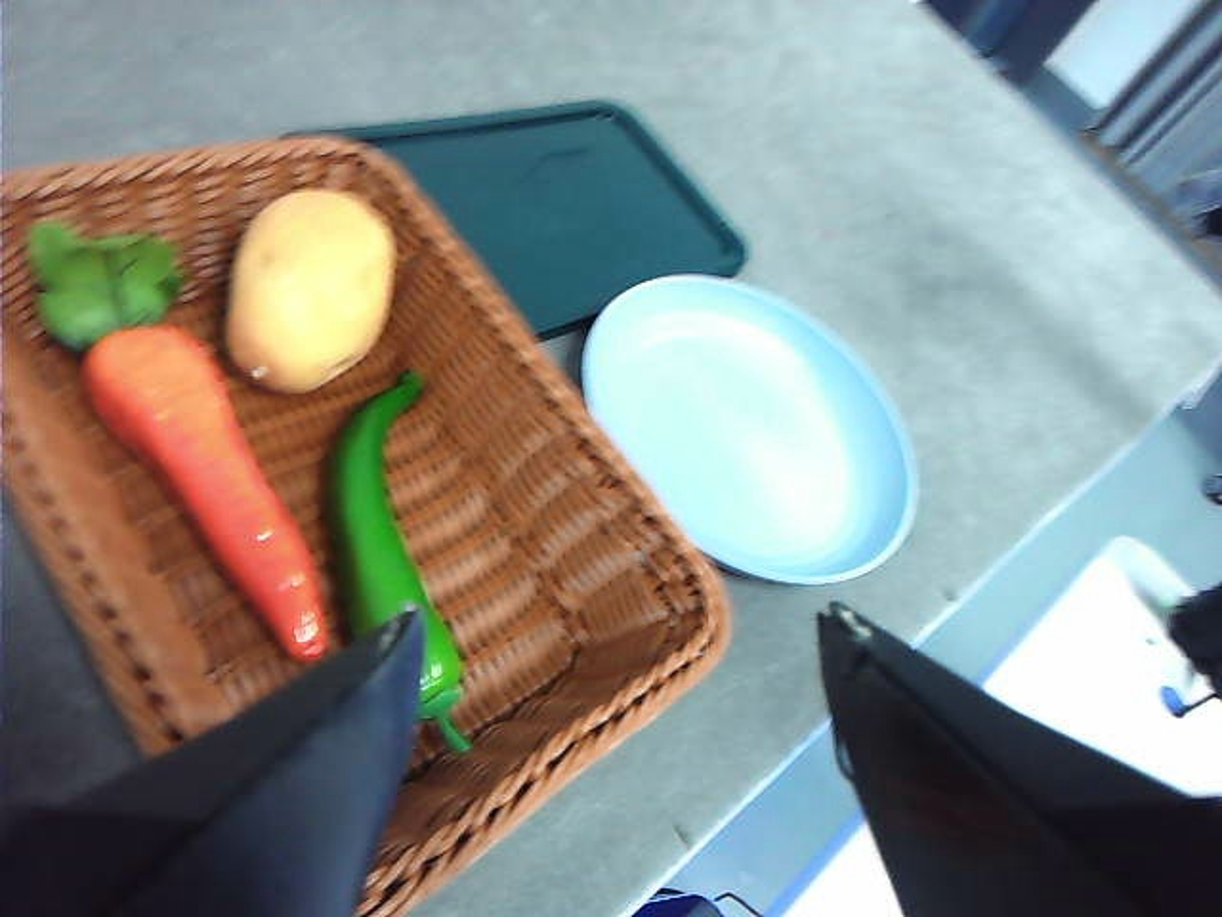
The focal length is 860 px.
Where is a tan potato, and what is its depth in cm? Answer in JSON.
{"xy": [310, 287], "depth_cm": 33.4}
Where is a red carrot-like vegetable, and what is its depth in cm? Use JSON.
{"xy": [207, 480], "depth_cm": 30.0}
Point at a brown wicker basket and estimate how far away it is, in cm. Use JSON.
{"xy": [556, 575], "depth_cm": 36.3}
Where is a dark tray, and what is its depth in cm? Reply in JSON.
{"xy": [545, 201], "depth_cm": 53.3}
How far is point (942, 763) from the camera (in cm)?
9.3
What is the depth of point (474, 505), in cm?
37.5
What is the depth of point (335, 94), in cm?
51.3
